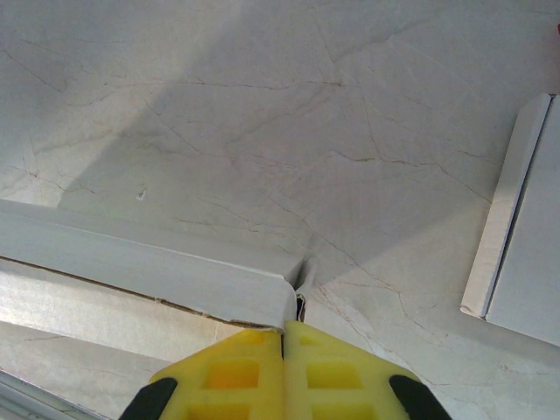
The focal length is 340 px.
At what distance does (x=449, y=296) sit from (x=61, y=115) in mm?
306

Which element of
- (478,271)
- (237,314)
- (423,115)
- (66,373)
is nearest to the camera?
(237,314)

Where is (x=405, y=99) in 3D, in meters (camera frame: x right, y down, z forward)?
(0.085, -0.074, 0.225)

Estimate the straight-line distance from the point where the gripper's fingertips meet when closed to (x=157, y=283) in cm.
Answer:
3.9

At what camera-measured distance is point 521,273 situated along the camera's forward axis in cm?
18.3

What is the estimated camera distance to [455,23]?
0.22 metres

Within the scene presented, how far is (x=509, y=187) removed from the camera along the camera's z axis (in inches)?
7.70

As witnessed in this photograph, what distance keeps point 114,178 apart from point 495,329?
0.28 metres

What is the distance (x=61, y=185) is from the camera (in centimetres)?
25.9

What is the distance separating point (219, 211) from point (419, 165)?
13.8cm

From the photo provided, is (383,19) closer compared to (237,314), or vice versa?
(237,314)

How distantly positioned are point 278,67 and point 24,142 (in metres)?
0.20

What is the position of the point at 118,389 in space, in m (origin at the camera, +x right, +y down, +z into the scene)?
(-0.115, 0.130, 0.248)

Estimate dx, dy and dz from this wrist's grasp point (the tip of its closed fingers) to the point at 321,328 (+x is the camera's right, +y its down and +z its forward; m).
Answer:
(0.029, 0.043, 0.137)

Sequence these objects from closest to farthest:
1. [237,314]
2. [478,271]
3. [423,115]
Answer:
1. [237,314]
2. [478,271]
3. [423,115]

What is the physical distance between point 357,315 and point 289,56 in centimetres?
18.2

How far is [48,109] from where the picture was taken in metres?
0.26

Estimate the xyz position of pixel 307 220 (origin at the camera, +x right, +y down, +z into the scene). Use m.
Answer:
(0.021, 0.006, 0.233)

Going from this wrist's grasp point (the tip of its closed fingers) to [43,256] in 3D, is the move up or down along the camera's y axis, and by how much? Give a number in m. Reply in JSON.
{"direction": "up", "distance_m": 0.021}

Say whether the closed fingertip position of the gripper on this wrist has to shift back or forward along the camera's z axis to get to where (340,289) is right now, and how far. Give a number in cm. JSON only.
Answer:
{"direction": "forward", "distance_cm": 13.6}

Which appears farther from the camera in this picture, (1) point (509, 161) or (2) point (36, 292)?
(1) point (509, 161)

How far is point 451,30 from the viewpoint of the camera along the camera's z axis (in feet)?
0.73

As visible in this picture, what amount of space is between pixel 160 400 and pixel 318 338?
1.46 inches

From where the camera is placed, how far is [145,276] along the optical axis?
0.10m

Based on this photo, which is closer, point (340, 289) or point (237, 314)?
point (237, 314)

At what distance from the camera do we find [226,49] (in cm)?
24.4

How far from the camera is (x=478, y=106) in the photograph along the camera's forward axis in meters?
0.22
